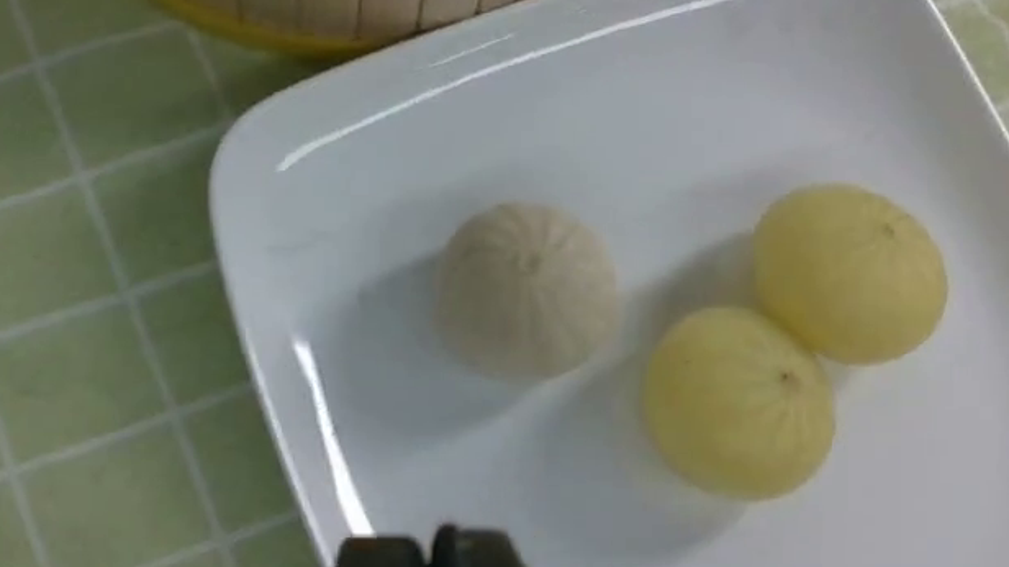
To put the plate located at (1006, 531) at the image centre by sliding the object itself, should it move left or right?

Left

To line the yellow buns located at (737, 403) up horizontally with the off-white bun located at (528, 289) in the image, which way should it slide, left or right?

Left

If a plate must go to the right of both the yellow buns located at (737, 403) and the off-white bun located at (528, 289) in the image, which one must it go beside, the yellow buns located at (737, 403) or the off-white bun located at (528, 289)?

The yellow buns

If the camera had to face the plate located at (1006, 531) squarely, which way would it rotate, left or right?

Right

